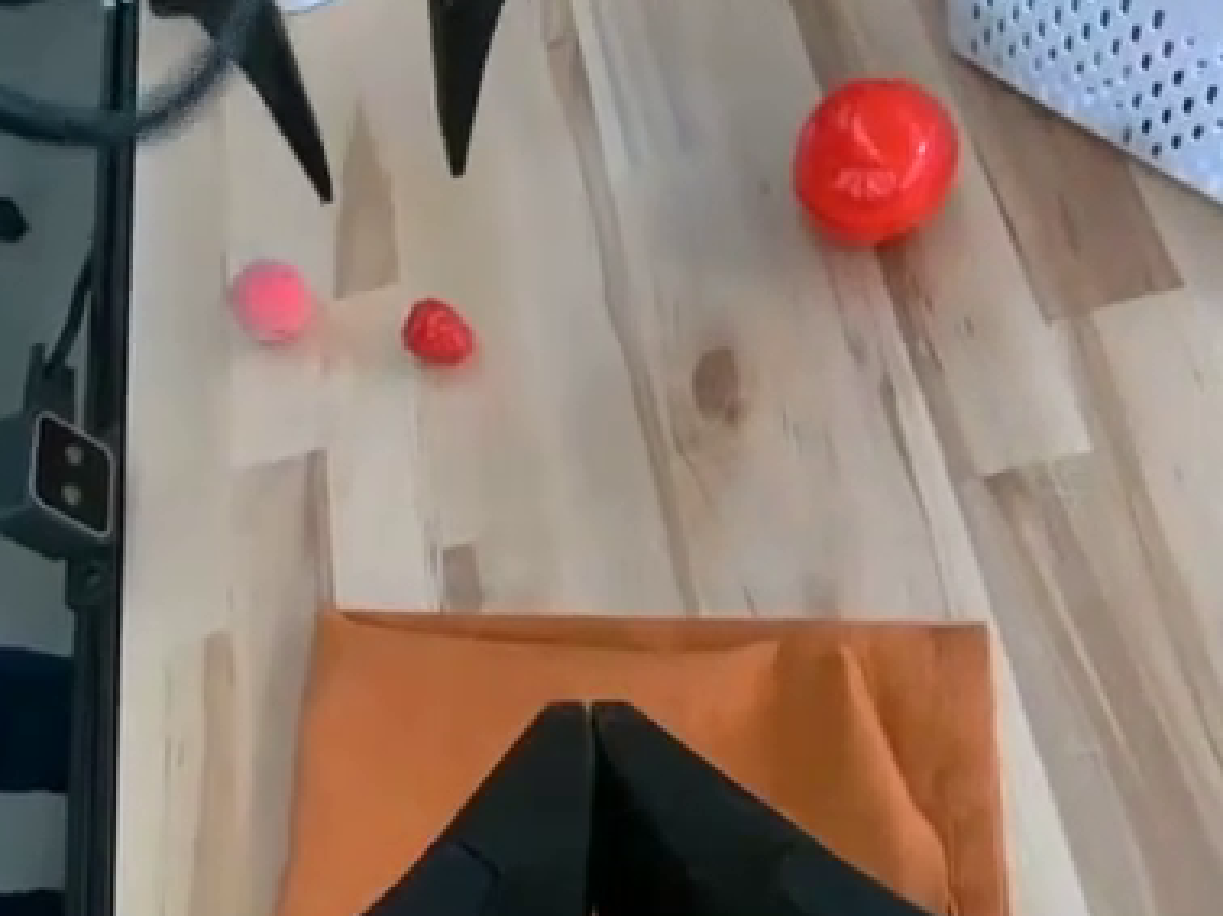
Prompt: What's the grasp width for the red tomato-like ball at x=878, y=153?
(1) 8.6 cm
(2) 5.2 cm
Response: (2)

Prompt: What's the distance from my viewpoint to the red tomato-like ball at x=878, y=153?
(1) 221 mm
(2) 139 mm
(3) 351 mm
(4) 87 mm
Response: (3)

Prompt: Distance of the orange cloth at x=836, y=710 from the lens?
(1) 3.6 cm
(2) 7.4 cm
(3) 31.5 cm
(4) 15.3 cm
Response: (3)

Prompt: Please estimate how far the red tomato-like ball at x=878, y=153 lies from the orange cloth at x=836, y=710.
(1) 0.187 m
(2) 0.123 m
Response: (1)

